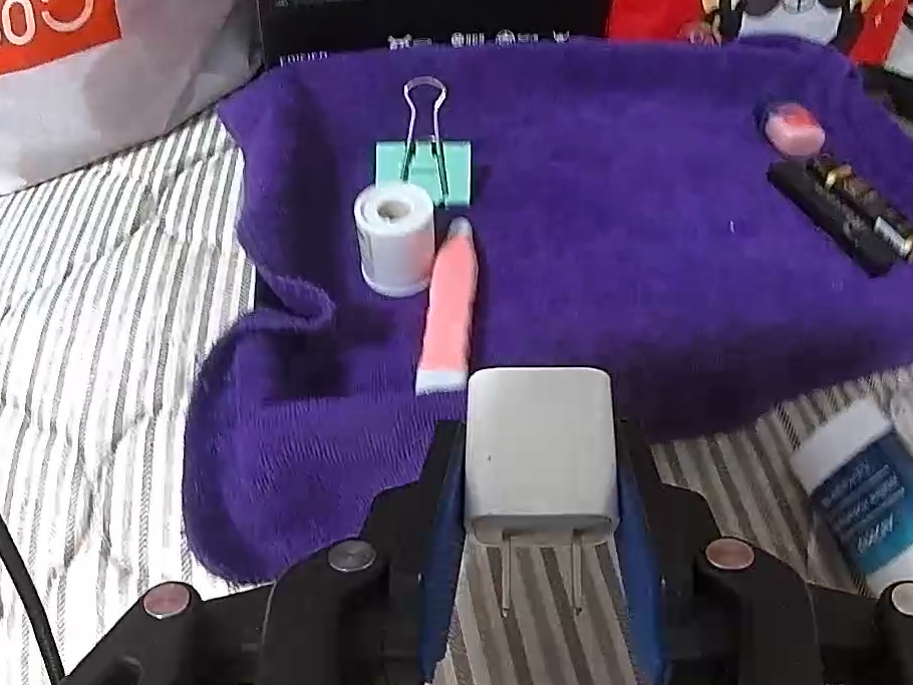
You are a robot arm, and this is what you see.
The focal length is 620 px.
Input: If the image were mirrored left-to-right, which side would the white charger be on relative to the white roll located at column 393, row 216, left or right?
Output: left
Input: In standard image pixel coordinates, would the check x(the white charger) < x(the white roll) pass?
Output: no
